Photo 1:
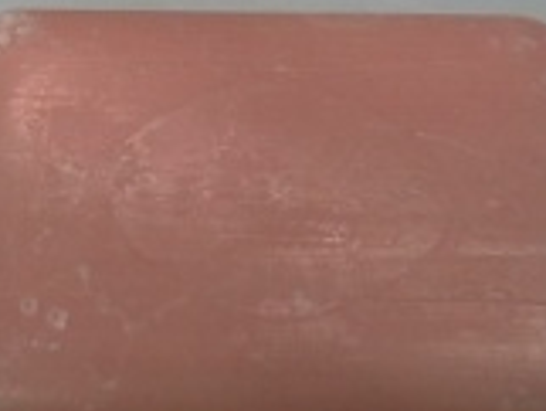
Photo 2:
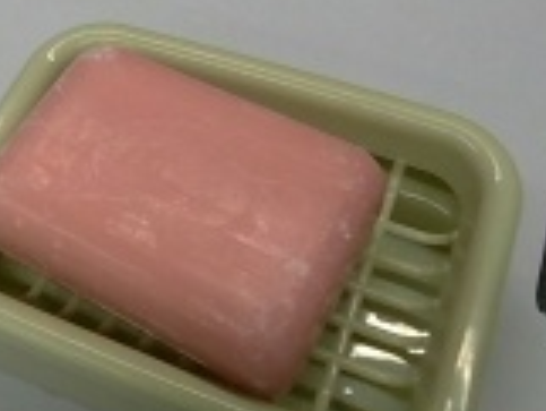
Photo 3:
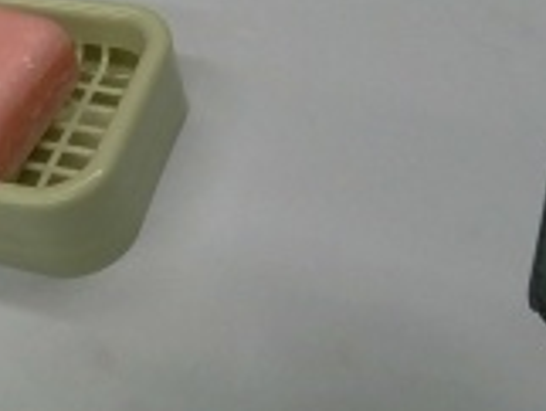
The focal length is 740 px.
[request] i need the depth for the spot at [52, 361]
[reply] ~19.8 centimeters
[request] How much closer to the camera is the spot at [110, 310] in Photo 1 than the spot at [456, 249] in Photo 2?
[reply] 10.1 centimeters
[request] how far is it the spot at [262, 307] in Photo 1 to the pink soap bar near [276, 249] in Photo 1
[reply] ~0.6 centimeters
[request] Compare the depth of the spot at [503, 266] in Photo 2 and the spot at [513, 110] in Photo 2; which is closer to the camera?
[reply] the spot at [503, 266] in Photo 2
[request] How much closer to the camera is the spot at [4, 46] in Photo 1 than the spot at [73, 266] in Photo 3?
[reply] 13.1 centimeters
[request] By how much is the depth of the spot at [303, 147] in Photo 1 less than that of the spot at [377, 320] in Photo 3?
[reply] 12.9 centimeters
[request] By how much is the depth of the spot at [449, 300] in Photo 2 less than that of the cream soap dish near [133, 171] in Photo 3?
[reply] 5.4 centimeters
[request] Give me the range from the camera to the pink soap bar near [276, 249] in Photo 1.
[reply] ~7.0 centimeters
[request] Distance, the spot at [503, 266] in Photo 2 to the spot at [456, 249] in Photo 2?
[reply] ~1.2 centimeters
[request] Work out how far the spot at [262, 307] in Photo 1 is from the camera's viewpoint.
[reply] ~6.7 centimeters
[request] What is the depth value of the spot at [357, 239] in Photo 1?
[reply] ~7.1 centimeters
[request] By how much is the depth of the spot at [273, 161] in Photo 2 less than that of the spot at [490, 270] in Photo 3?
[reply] 6.2 centimeters
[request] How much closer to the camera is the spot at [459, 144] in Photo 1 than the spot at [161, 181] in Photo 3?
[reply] 15.6 centimeters
